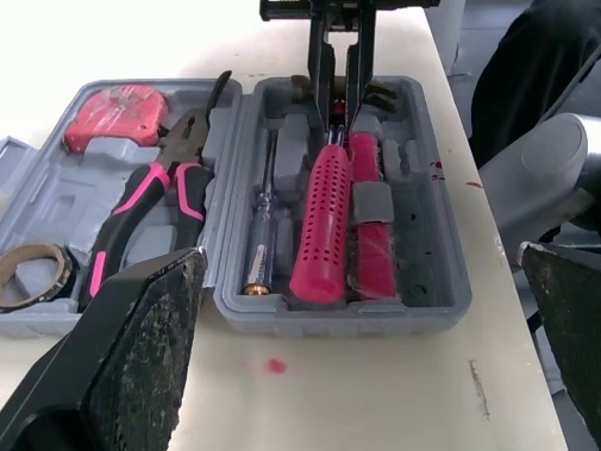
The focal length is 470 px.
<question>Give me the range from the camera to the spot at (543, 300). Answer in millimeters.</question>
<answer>Roughly 94 mm from the viewpoint.</answer>
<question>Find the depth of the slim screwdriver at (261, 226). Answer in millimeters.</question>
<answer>Estimated at 250 mm.</answer>
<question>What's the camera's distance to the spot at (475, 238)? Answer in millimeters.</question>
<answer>Close to 252 mm.</answer>
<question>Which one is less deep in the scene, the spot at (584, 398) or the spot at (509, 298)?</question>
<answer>The spot at (584, 398), by the look of it.</answer>
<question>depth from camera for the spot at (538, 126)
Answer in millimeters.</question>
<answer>Around 415 mm.</answer>
